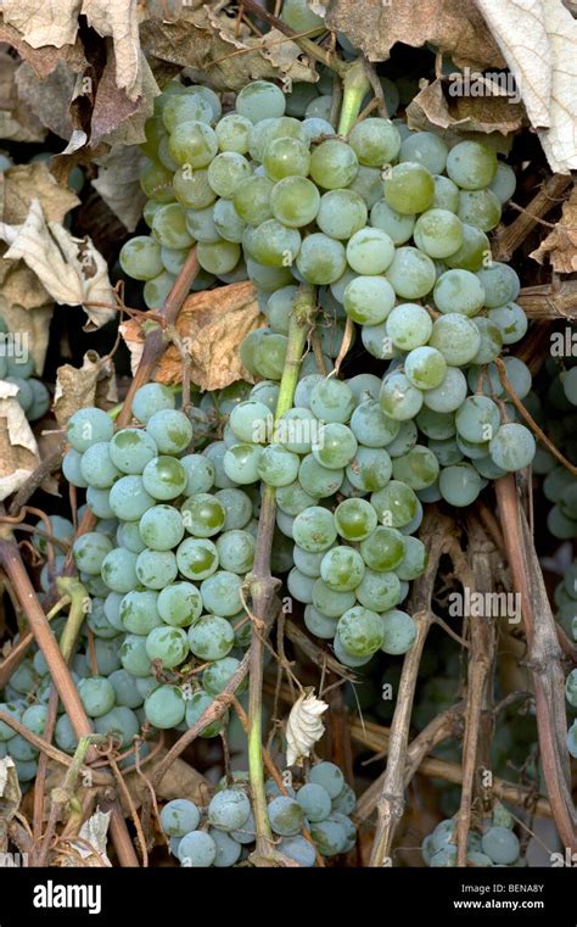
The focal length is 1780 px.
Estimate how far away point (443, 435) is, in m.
0.646
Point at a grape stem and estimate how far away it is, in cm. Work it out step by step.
Position in the image: (267, 581)
Endpoints: (257, 864), (306, 284)
Span in pixels = sqrt((306 - 257)^2 + (864 - 284)^2) = 582 px
Real span ≈ 20.9 cm
Distance = focal length * real span / span in pixels = 1780 * 20.9 / 582 = 63.9 cm
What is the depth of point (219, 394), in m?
0.686
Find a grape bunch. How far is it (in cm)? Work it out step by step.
Position in the image: (285, 820)
Endpoints: (166, 835), (353, 808)
Span in pixels = sqrt((353 - 166)^2 + (835 - 808)^2) = 189 px
Real span ≈ 6.9 cm
Distance = focal length * real span / span in pixels = 1780 * 6.9 / 189 = 65.0 cm
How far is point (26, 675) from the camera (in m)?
0.706
